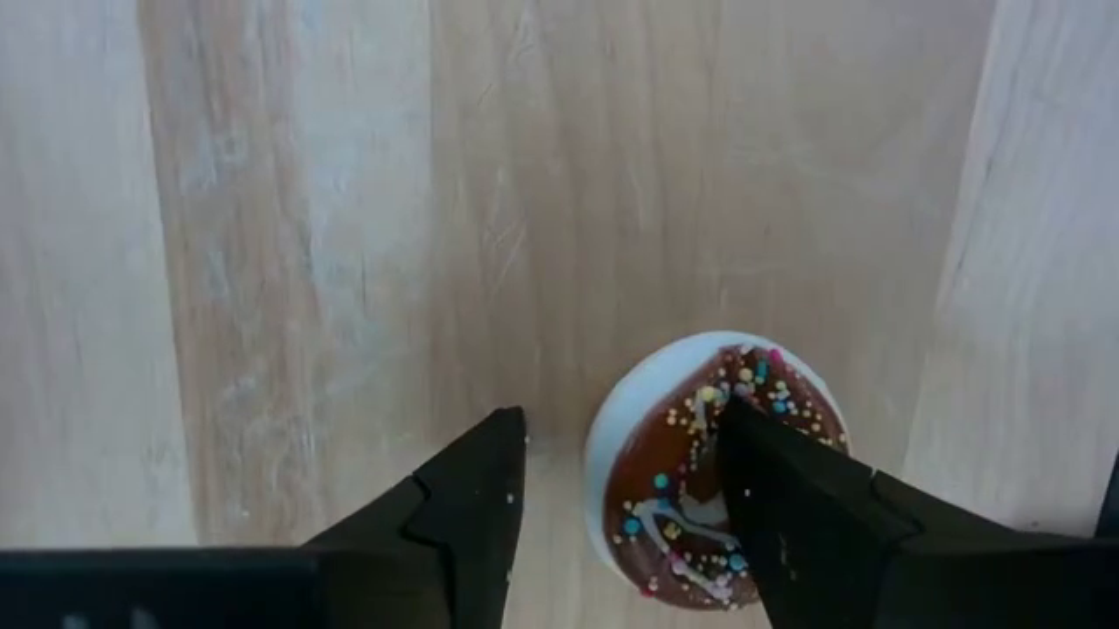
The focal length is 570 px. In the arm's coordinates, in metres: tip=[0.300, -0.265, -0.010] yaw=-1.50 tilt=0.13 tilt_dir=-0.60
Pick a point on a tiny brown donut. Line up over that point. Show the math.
Tiny brown donut: pixel (700, 481)
Spot straight below the gripper: (616, 418)
Offset right in the picture ≈ 0.012 m
Offset up in the picture ≈ -0.005 m
Picture right, in the arm's axes = (cos(yaw), sin(yaw)) = (cos(-1.50), sin(-1.50)) = (0.071, -0.997)
Picture up, in the arm's axes = (-sin(yaw), cos(yaw)) = (0.997, 0.071)
Move = offset right × picture right + offset up × picture up = 0.012 × (0.071, -0.997) + (-0.005) × (0.997, 0.071) = (-0.004, -0.012) m
New position = tip + move = (0.300, -0.265) + (-0.004, -0.012) = (0.296, -0.277) m
Distance to move = √((-0.004)² + (-0.012)²) = 0.013 m
Lined up to begin with (within 0.02 m)? 0.013 < 0.02, so yes
